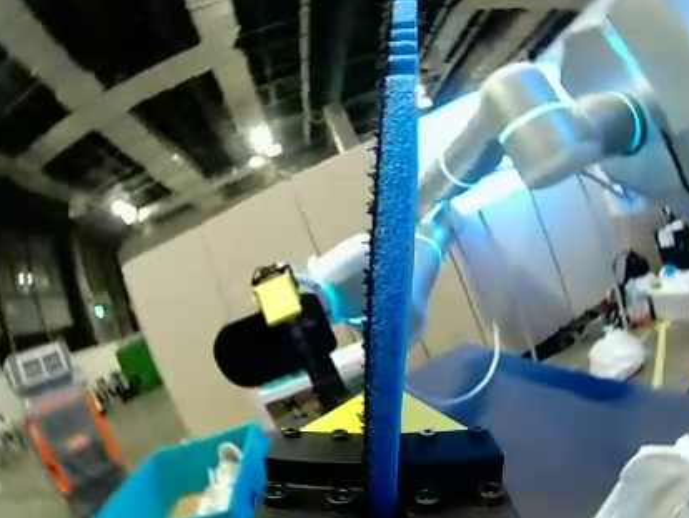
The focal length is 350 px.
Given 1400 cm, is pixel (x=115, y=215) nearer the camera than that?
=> yes
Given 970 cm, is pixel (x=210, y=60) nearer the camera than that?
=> yes
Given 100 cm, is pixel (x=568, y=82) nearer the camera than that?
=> yes
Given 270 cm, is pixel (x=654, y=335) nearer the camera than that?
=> yes
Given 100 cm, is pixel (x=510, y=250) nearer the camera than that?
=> no
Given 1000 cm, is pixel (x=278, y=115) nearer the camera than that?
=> yes
